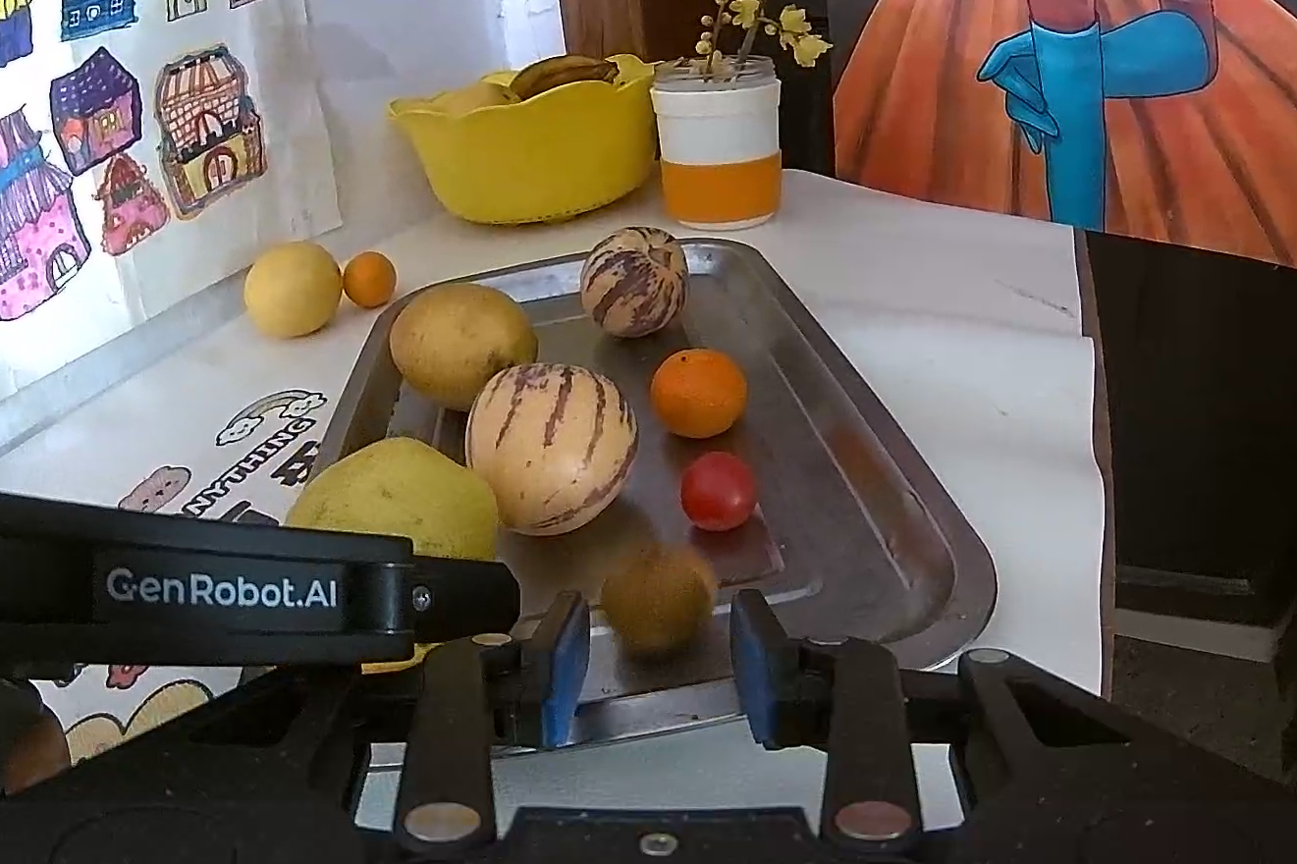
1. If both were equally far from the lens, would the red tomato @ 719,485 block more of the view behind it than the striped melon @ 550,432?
no
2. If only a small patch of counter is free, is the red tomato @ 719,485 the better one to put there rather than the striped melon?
yes
